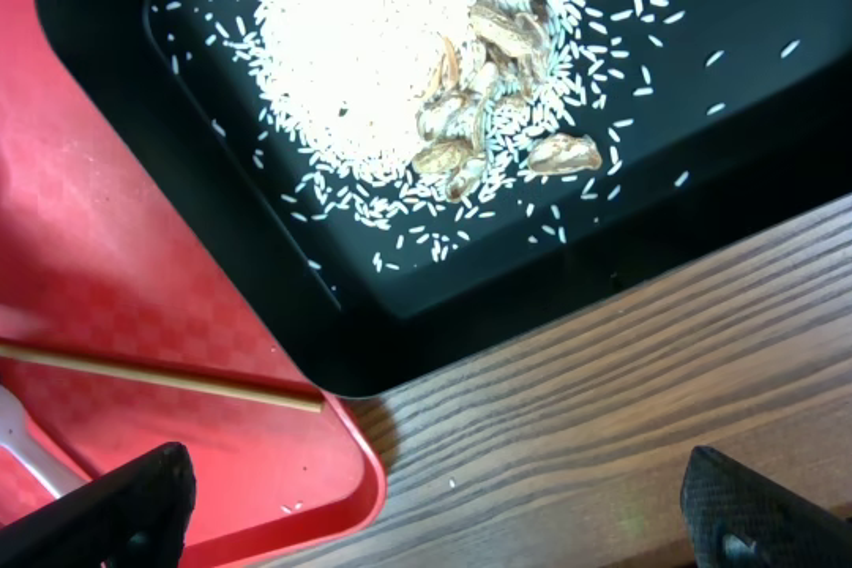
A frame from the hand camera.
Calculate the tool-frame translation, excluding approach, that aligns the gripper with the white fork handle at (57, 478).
left 23.8 cm / down 17.2 cm
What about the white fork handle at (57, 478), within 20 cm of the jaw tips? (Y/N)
N
